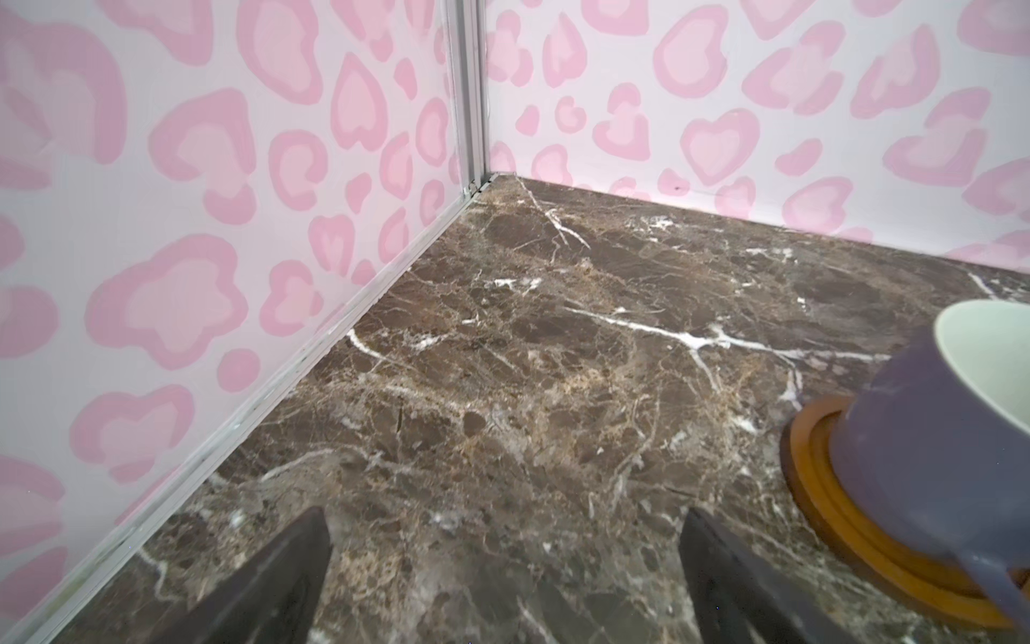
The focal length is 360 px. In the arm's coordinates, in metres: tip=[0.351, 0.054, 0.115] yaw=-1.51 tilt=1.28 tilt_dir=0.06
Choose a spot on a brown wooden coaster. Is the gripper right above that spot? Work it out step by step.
Brown wooden coaster: at (928, 584)
Where the gripper would land: (501, 618)
Offset right in the image ~ 0.195 m
Offset up in the image ~ 0.007 m
Image right, in the arm's axes = (cos(yaw), sin(yaw)) = (cos(-1.51), sin(-1.51)) = (0.061, -0.998)
Image up, in the arm's axes = (-sin(yaw), cos(yaw)) = (0.998, 0.061)
Move = offset right * image right + offset up * image up = 0.195 * (0.061, -0.998) + 0.007 * (0.998, 0.061) = (0.019, -0.194) m
Goal = tip + move = (0.351, 0.054) + (0.019, -0.194) = (0.370, -0.140) m
Distance to move = sqrt(0.019**2 + (-0.194)**2) = 0.195 m
Lined up (within 0.02 m)? 0.195 >= 0.02, so no
